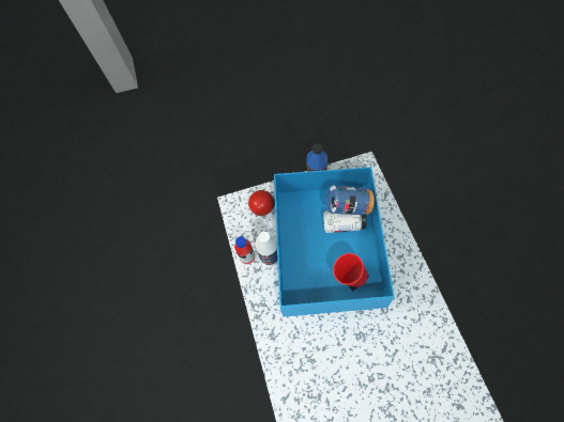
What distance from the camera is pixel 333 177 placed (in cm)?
132.6

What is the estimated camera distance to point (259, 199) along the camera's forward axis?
1.314 metres

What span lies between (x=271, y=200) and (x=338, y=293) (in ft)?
1.132

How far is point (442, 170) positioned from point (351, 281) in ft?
4.196

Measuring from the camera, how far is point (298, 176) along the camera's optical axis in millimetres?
1309

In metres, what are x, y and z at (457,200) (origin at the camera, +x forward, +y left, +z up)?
(2.142, -0.909, 0.054)

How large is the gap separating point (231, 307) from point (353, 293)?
898mm

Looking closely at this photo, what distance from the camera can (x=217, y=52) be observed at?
2.697m

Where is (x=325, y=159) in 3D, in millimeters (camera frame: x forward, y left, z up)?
(1279, -134, 156)

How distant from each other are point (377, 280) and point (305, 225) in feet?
0.902

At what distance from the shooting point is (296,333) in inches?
47.68

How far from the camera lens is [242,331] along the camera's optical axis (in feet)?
6.410

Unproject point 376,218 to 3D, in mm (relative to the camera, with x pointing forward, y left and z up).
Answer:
(1260, -283, -22)

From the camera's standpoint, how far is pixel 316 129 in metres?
2.391

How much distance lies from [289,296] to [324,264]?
0.141 m

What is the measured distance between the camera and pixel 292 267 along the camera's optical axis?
1.289 metres

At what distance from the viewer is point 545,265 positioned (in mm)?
1965
